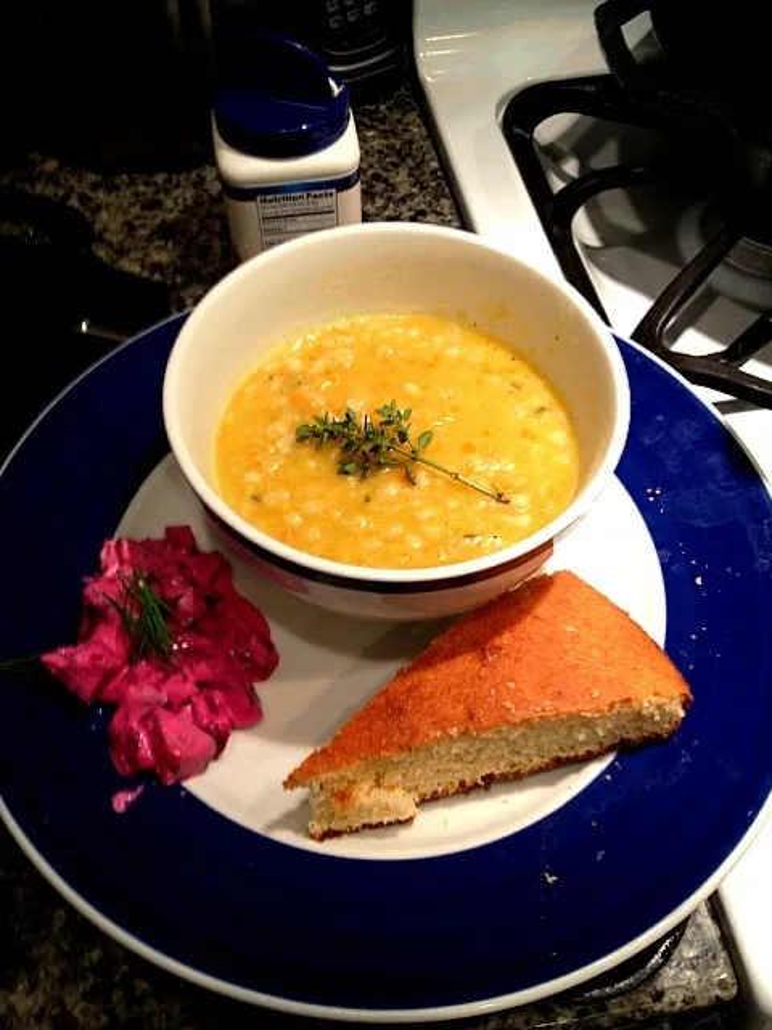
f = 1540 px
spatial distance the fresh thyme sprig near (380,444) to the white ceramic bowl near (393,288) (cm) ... 7.3
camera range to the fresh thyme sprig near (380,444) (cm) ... 51.7
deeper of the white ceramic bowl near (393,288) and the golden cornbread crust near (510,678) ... white ceramic bowl
